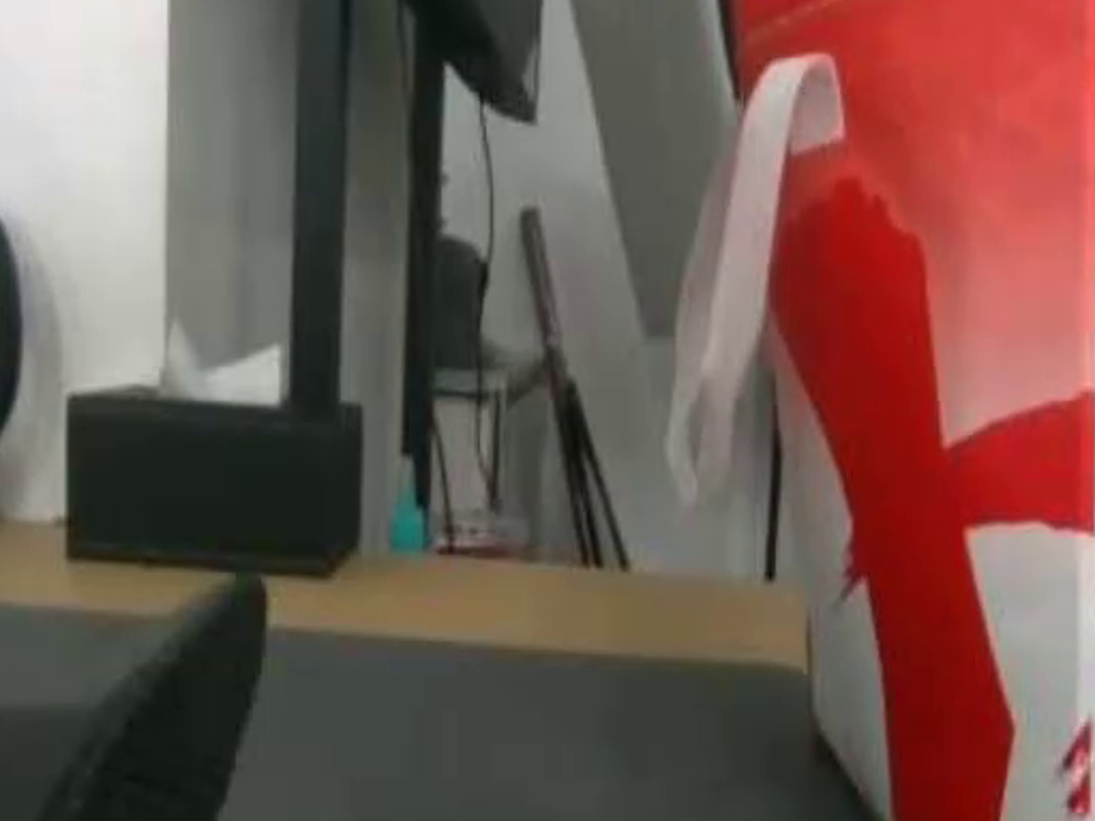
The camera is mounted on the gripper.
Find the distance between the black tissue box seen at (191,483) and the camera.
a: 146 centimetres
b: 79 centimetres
b
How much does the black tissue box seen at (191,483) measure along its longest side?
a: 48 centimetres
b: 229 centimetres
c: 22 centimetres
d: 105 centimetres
c
